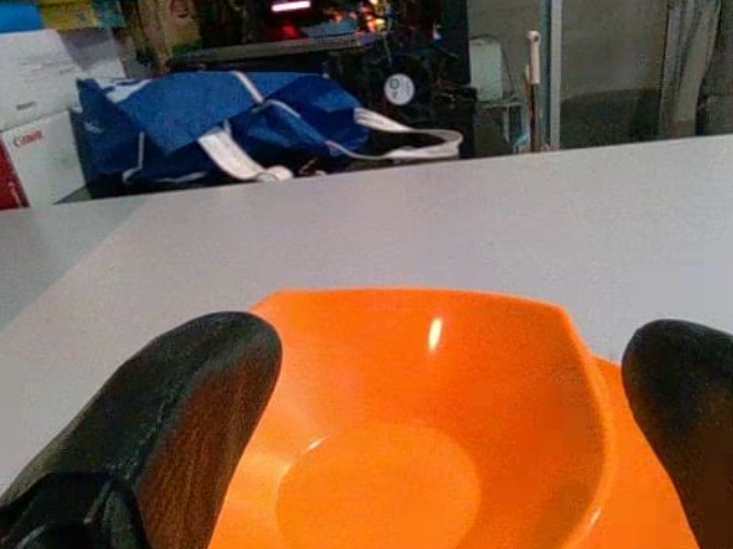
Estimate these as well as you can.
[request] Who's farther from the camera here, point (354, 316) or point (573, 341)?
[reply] point (354, 316)
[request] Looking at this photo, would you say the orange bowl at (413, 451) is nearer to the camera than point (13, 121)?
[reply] yes
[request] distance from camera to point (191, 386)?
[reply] around 7.4 centimeters
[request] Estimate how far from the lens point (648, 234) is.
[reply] around 45.0 centimeters
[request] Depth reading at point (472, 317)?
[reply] around 28.1 centimeters
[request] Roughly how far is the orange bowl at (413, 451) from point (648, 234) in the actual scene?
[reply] around 29.2 centimeters
